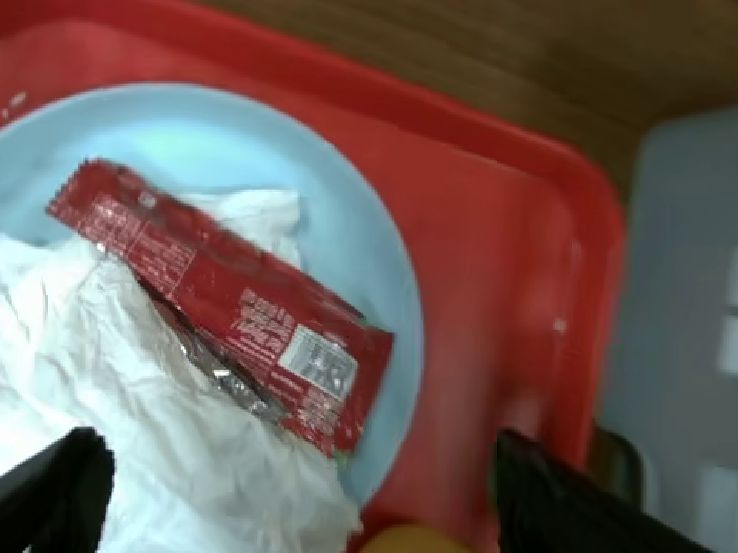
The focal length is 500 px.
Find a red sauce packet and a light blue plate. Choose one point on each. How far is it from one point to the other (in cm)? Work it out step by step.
Red sauce packet: pixel (223, 292), depth: about 17.9 cm
Light blue plate: pixel (339, 223), depth: about 20.7 cm
Offset in the image plane: about 5.1 cm
Depth offset = 20.7 - 17.9 = 2.8 cm
Total distance = sqrt(offset in the image plane^2 + depth offset^2) = sqrt(5.1^2 + 2.8^2) = 5.8 cm
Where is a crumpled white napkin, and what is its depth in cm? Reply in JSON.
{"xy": [71, 369], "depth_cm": 17.0}
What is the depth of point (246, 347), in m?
0.179
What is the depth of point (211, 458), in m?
0.176
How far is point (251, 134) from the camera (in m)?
0.194
